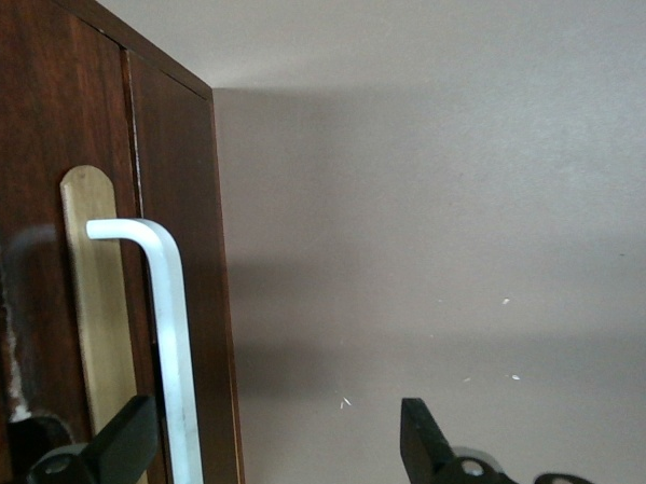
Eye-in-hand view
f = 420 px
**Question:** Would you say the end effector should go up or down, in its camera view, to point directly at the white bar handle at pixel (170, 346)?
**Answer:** up

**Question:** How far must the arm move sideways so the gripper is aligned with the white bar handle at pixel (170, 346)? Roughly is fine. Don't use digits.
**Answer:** left: forty millimetres

